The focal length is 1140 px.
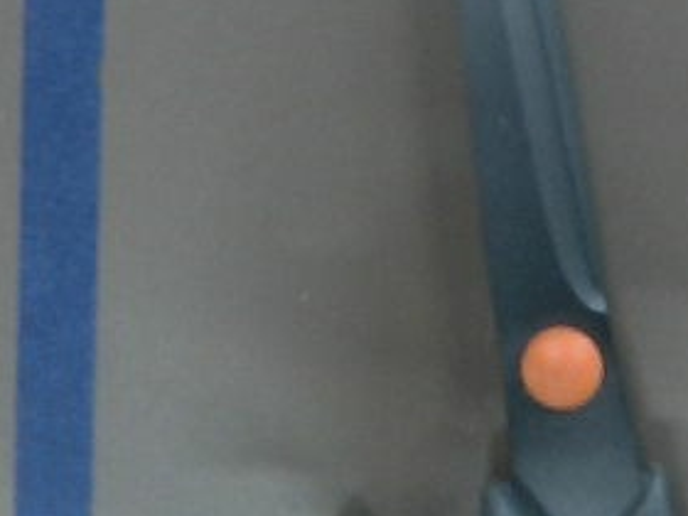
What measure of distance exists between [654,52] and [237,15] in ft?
0.173

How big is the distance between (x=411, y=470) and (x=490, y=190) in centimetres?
3.9

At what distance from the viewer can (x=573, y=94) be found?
14.1cm

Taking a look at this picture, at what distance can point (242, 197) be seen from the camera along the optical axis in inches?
5.85

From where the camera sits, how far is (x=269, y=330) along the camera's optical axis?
0.496ft

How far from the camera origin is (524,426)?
0.469 ft

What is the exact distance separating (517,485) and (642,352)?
2.3 cm

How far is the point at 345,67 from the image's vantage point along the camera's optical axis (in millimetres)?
144

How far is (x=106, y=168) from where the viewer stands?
15.0 cm

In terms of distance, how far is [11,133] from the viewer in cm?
15.1

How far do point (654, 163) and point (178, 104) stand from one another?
6.1 centimetres

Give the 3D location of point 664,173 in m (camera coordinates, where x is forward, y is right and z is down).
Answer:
(0.141, 0.041, -0.011)

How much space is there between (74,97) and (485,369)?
63mm

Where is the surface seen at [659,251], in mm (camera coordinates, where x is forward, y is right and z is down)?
(143, 40, -1)

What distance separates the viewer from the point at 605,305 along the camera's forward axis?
14.2 cm

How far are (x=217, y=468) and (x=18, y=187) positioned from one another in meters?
0.044

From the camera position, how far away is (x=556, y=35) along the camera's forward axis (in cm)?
13.8

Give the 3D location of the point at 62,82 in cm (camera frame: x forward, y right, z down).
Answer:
(14.9, -3.5, -2.2)
